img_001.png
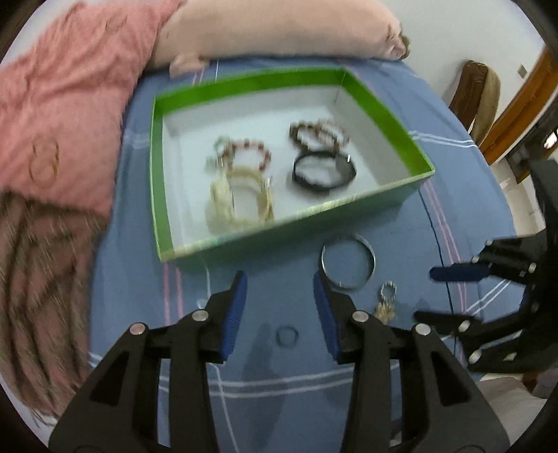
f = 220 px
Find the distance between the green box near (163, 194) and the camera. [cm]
17.9
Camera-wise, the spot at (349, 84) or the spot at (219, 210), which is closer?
spot at (219, 210)
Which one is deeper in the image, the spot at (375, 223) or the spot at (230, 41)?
spot at (230, 41)
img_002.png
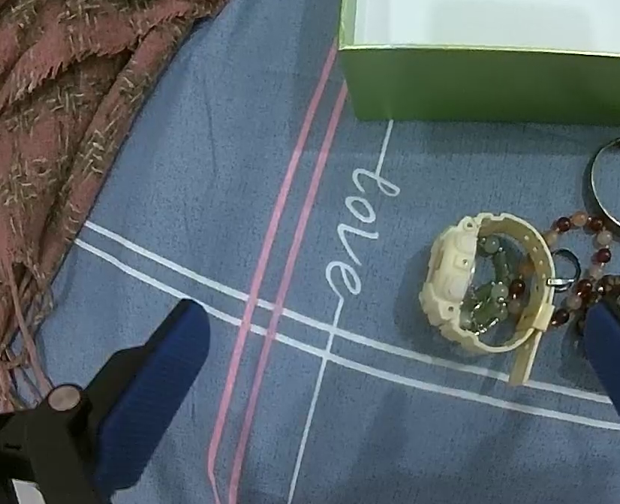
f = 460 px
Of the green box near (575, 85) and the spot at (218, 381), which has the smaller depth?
green box near (575, 85)
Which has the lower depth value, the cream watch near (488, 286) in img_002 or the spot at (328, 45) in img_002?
cream watch near (488, 286) in img_002
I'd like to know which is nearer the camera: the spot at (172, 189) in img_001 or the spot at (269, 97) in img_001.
spot at (172, 189) in img_001
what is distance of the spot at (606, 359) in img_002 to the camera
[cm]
9.0
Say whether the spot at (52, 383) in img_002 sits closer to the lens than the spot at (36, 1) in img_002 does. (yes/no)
No
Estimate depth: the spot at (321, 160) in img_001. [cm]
26.3
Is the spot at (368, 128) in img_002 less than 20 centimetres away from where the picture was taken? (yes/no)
No
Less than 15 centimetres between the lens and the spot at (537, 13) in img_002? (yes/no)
No
